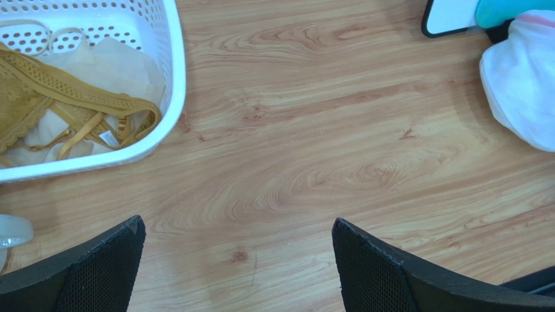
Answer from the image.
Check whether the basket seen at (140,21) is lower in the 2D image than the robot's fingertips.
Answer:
No.
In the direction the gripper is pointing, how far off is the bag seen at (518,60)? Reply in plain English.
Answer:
The forward distance from the fingertips along the tool axis to the bag seen at (518,60) is 10.8 inches.
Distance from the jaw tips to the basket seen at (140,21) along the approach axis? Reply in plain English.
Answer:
For the fingertips to be even with the basket seen at (140,21), the arm must advance 12.6 inches.
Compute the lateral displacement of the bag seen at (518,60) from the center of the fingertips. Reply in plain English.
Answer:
The sideways correction needed to align the end effector with the bag seen at (518,60) is 12.8 inches to the right.
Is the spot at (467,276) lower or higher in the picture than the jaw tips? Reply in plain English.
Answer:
In the picture, the spot at (467,276) appears lower than the jaw tips.
